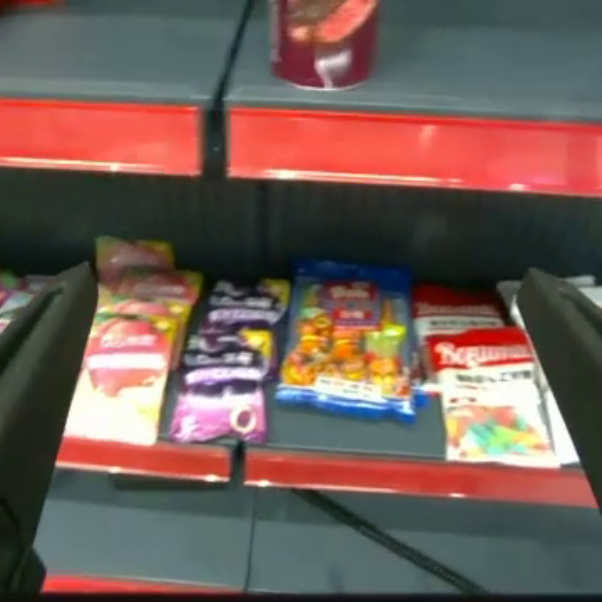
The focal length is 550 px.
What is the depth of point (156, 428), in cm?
62.5
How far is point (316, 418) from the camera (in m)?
0.63
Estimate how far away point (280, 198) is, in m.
0.72
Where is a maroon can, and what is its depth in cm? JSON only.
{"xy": [325, 30], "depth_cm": 30.8}
